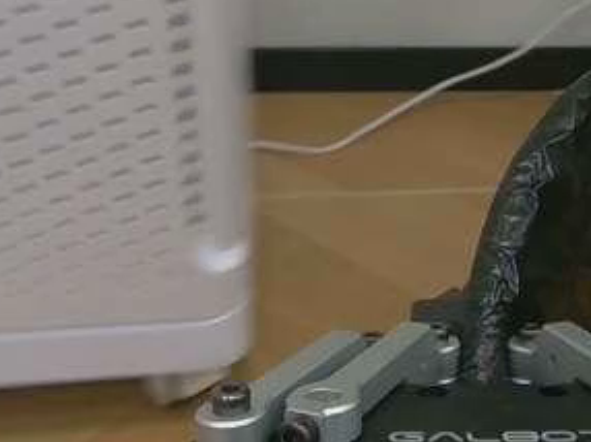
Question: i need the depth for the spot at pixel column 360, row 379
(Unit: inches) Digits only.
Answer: 6.6

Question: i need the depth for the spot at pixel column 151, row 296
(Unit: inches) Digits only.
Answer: 19.9

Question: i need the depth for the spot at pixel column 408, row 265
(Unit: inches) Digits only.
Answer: 28.6

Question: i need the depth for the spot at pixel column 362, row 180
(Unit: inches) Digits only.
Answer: 33.3

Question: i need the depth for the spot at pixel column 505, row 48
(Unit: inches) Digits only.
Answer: 38.6

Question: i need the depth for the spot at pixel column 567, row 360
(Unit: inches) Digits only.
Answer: 6.7

